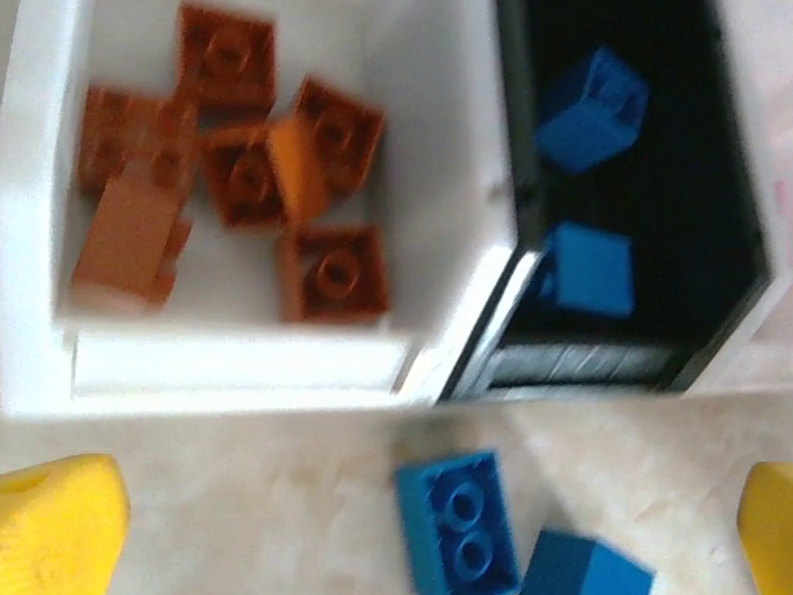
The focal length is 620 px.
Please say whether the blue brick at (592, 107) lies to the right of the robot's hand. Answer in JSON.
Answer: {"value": true}
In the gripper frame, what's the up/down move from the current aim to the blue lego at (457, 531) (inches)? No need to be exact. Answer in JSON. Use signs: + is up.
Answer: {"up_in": -4}
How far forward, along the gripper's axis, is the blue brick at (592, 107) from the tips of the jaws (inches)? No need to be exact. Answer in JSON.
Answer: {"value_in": 7}
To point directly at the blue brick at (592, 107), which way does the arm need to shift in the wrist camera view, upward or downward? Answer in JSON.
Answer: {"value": "up"}
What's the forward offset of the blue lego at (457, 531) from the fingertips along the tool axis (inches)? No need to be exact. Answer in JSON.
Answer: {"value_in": 3}
